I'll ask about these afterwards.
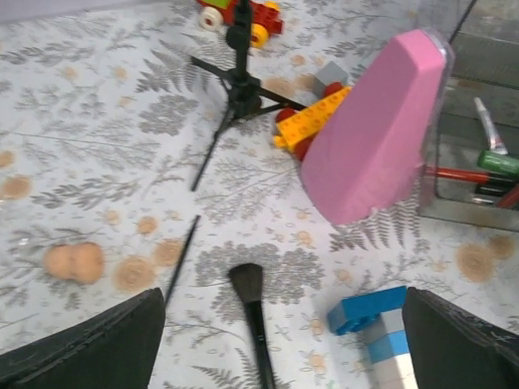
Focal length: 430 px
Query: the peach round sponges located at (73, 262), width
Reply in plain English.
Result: The real width of the peach round sponges located at (73, 262) is roughly 33 mm.
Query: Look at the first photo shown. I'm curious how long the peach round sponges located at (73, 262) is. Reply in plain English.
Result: The estimated length of the peach round sponges located at (73, 262) is 55 mm.
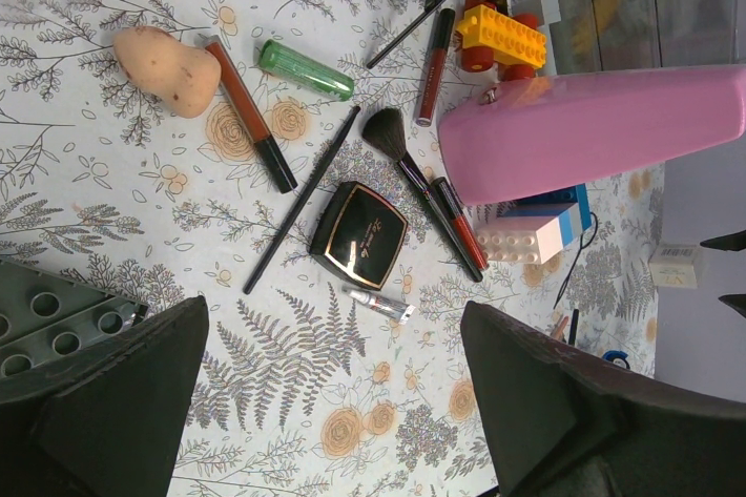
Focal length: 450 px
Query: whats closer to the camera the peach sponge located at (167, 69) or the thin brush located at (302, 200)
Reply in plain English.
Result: For the peach sponge located at (167, 69) versus the thin brush located at (302, 200), closer to the camera is the peach sponge.
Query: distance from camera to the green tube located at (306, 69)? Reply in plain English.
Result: The camera sees the green tube located at (306, 69) at a depth of 298 mm.
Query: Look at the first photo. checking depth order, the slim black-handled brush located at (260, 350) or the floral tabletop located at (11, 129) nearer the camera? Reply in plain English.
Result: In the comparison between the slim black-handled brush located at (260, 350) and the floral tabletop located at (11, 129), the closer to the camera is the slim black-handled brush.
